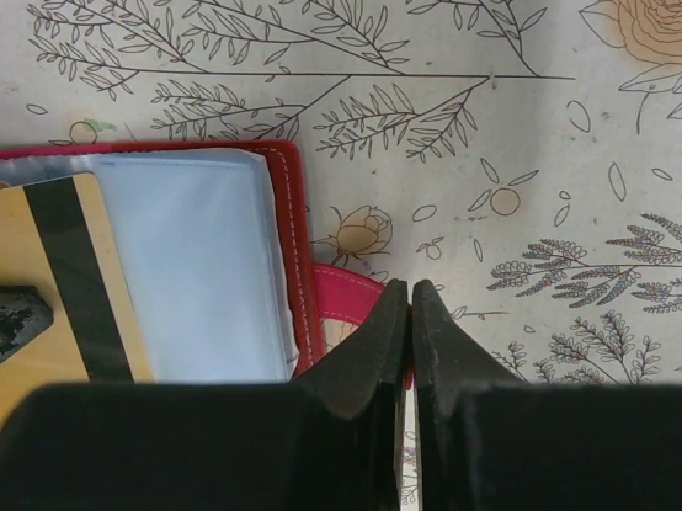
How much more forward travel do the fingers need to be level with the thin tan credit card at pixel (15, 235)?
Around 18 millimeters
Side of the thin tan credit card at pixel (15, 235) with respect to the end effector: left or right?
Left
